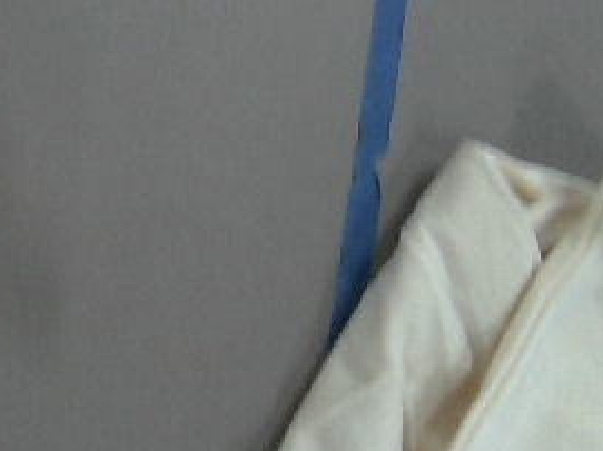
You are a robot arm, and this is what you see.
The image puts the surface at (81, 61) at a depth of 24.2 cm.
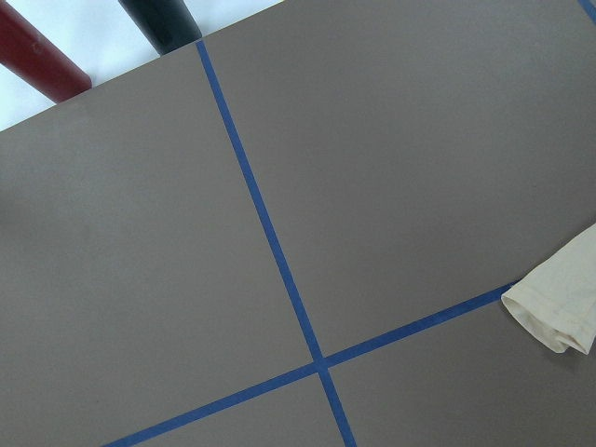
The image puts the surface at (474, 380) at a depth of 38.9 cm.
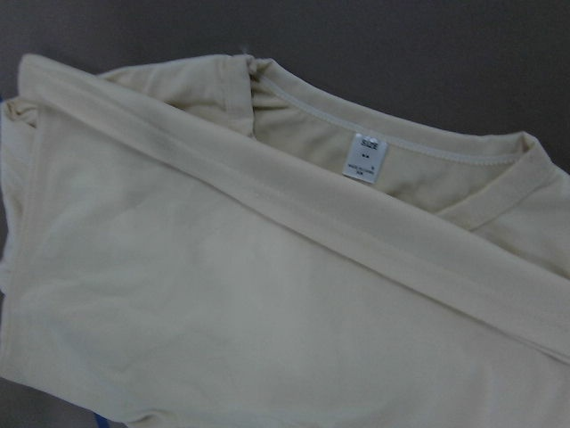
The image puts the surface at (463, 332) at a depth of 25.9 cm.
